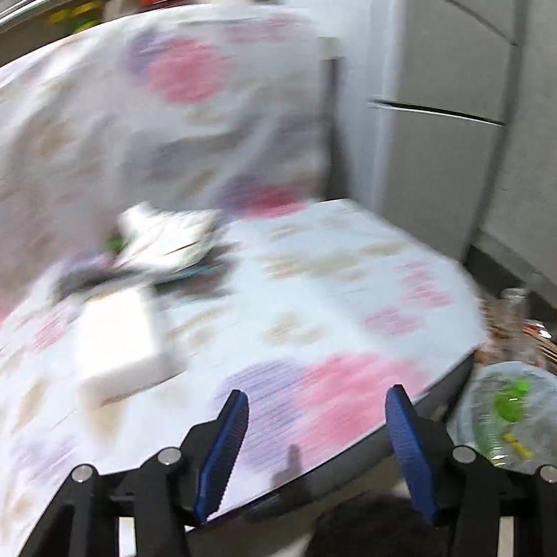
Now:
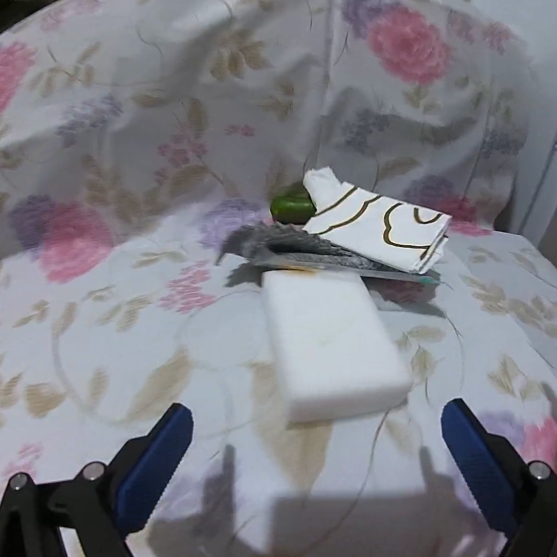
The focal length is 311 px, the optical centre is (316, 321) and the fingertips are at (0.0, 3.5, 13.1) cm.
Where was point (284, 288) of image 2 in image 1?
[90, 310]
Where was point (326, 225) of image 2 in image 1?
[131, 252]
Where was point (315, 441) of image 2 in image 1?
[117, 411]
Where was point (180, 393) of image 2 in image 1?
[43, 402]
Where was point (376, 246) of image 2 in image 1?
[159, 257]
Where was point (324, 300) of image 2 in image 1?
[113, 310]
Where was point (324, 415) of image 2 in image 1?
[116, 390]
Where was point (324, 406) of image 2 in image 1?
[103, 387]
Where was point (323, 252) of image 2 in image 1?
[122, 274]
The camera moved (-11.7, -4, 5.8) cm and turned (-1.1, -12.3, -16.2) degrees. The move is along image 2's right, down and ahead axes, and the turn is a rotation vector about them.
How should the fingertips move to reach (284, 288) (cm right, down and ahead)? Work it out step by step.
In image 1: (90, 310)
Lens distortion: too large to triangulate
Depth: about 19.6 cm
Right of the camera = (x - centre x) * depth / focal length = (284 - 316) * 19.6 / 311 = -2.0 cm
Down from the camera = (y - centre y) * depth / focal length = (288 - 321) * 19.6 / 311 = -2.1 cm
Offset = (right, down, depth) - fingertips = (-2.0, -2.1, 19.6) - (0.0, 3.5, 13.1) = (-2.0, -5.6, 6.5) cm
Is that point where the fingertips would close? no
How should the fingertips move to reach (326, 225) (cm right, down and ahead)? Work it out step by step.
In image 1: (131, 252)
Lens distortion: too large to triangulate
Depth: about 27.2 cm
Right of the camera: about 0.8 cm
Down from the camera: about -8.7 cm
Offset = (right, down, depth) - fingertips = (0.8, -8.7, 27.2) - (0.0, 3.5, 13.1) = (0.8, -12.2, 14.1) cm
Is that point where the fingertips would close? no
